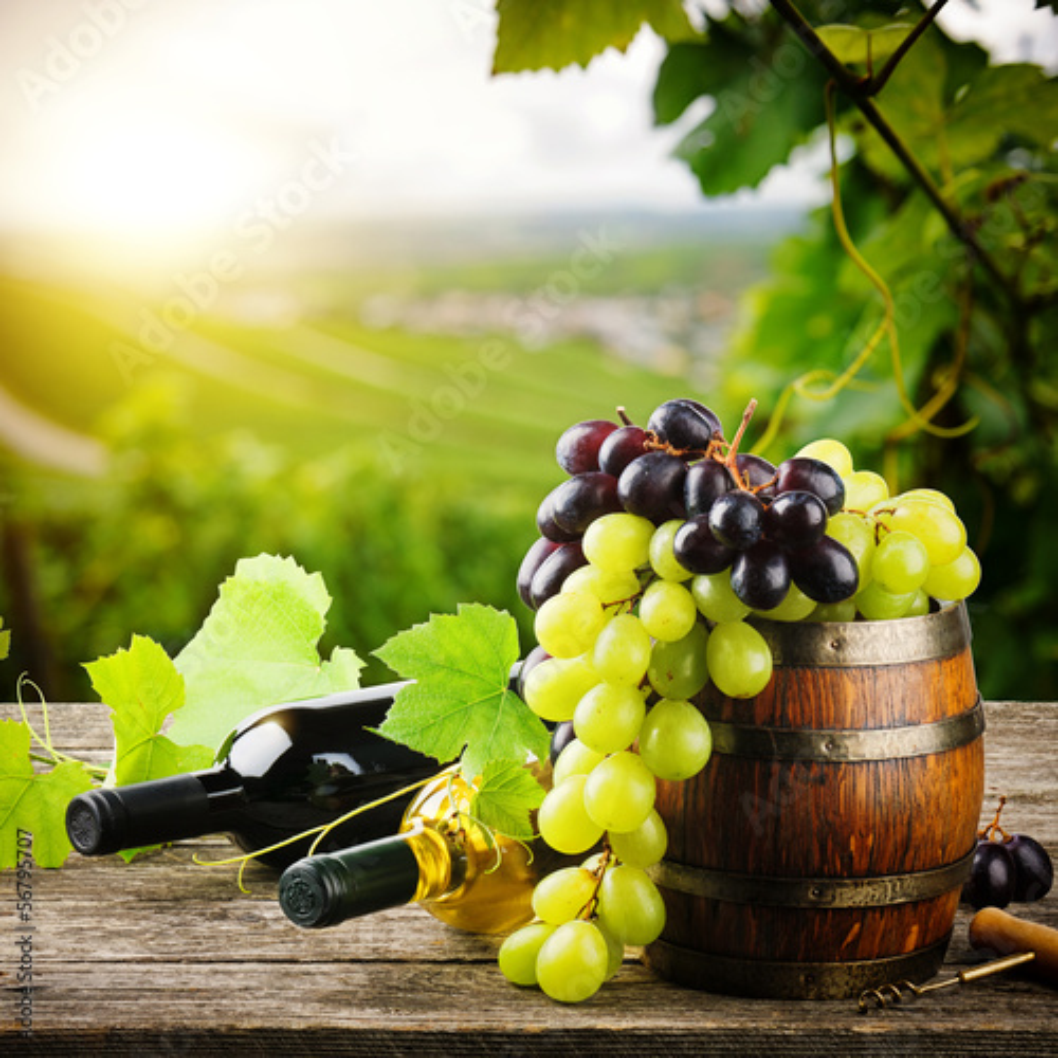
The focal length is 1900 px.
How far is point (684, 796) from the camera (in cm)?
67.5
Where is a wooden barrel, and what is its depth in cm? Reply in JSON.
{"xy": [828, 815], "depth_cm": 65.6}
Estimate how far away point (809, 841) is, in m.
0.656
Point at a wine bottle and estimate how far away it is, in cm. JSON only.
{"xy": [269, 783], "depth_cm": 78.1}
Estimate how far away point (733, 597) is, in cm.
64.1
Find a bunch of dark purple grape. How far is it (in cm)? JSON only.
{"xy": [705, 504], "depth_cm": 63.8}
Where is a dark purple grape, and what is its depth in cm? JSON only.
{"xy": [684, 424], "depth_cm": 66.1}
